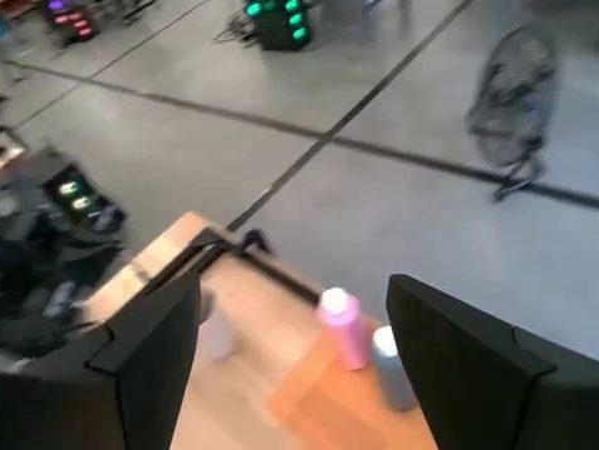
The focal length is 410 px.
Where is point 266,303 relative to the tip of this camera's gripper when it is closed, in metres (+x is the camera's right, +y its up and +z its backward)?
(-0.061, -0.124, -0.628)

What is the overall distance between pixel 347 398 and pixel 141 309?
0.570 m

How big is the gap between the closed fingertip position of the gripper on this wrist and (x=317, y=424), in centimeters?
53.5

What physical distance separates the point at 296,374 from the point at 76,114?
421.6 cm

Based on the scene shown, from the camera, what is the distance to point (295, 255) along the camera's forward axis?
6.290 feet

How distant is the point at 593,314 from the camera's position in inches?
56.00

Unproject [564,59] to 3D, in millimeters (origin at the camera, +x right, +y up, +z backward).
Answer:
(1478, 928, -2404)

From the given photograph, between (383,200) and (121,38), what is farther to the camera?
(121,38)

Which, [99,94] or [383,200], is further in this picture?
[99,94]

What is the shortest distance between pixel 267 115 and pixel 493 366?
2935mm

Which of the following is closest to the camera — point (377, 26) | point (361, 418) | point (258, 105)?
point (361, 418)

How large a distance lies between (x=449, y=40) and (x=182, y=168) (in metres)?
2.052

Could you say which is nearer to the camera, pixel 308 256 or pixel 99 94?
pixel 308 256

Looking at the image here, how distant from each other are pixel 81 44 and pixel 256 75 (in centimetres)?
394.4

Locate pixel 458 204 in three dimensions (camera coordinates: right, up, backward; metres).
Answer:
(0.706, 0.093, -1.889)

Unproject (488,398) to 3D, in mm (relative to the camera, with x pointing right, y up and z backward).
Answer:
(31, -29, -71)

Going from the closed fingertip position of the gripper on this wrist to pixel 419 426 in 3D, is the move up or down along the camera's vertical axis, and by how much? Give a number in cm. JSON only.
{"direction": "down", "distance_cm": 24.5}

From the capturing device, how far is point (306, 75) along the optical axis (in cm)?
313.6

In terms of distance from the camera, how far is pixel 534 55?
5.366 ft

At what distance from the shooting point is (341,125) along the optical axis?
2.562m

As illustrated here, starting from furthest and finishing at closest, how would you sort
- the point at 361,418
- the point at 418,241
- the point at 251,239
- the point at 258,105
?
the point at 258,105
the point at 418,241
the point at 251,239
the point at 361,418

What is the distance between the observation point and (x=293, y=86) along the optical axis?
3.068m

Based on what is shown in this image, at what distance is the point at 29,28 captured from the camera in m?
6.469

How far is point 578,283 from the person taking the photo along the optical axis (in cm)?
150.8

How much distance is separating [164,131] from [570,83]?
8.712 ft

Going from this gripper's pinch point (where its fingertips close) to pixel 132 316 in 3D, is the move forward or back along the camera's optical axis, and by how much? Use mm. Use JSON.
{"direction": "back", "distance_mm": 34}

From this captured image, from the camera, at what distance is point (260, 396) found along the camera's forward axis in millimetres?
622
